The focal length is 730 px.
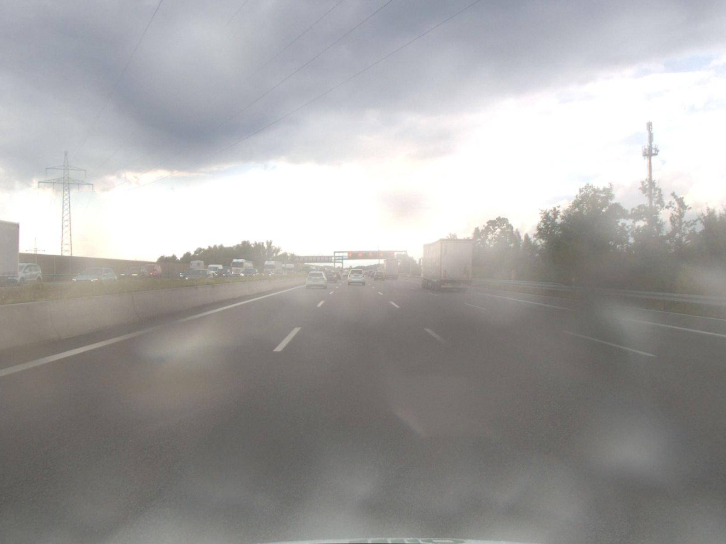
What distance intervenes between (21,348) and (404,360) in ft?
23.6

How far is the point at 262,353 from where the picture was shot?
1346cm

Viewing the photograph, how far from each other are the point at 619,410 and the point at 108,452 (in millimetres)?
5383

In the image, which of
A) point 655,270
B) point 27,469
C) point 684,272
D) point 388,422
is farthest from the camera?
point 655,270

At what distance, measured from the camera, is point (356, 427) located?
721cm

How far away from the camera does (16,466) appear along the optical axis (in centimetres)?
568

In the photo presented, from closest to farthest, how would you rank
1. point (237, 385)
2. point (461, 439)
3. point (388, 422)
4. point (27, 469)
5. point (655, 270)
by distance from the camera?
point (27, 469)
point (461, 439)
point (388, 422)
point (237, 385)
point (655, 270)

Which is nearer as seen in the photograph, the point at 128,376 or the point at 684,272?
the point at 128,376

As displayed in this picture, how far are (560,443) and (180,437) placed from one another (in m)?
3.45

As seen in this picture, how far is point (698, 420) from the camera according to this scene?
7639mm

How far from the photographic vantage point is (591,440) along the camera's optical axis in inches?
262

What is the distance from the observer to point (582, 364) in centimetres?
1226

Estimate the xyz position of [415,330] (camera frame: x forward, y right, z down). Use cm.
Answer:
(1927, 139, 146)

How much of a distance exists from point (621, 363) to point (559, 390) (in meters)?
3.56

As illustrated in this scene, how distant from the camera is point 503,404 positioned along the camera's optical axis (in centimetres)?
846

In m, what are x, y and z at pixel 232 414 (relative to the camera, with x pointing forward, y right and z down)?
(7.89, -1.40, 1.46)

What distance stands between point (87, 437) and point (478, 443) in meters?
3.54

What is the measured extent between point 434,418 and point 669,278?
3703cm

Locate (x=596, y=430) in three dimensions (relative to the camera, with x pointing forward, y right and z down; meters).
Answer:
(7.15, 2.28, 1.48)

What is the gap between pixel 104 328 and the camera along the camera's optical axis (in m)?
18.3

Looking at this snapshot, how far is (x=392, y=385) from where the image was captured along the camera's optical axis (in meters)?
9.84

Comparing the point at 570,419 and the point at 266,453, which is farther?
the point at 570,419

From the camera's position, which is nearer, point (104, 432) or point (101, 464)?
point (101, 464)
